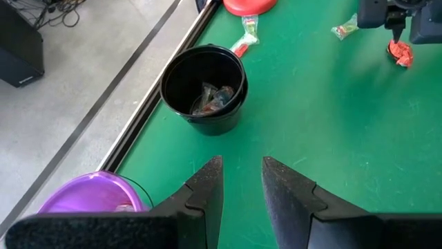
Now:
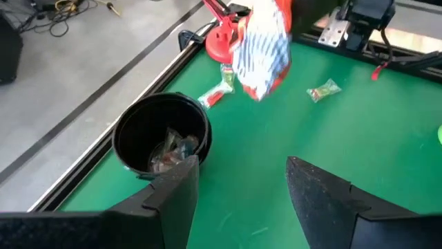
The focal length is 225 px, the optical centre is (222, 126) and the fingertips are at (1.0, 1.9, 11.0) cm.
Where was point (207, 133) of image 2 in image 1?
[243, 79]
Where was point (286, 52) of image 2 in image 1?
out of view
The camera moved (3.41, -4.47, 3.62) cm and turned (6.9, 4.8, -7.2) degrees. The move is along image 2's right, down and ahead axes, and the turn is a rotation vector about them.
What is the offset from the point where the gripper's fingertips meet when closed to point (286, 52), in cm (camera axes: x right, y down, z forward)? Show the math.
In image 1: out of view, so can't triangulate
Depth ≈ 9.2 cm
Right of the camera = (x - centre x) * depth / focal length = (286 - 222) * 9.2 / 225 = 2.6 cm
Down from the camera = (y - centre y) * depth / focal length = (52 - 126) * 9.2 / 225 = -3.0 cm
Offset = (right, down, depth) - fingertips = (2.6, -3.0, 9.2) - (1.0, 1.9, 11.0) = (1.6, -4.9, -1.8) cm
Between the fingers? no
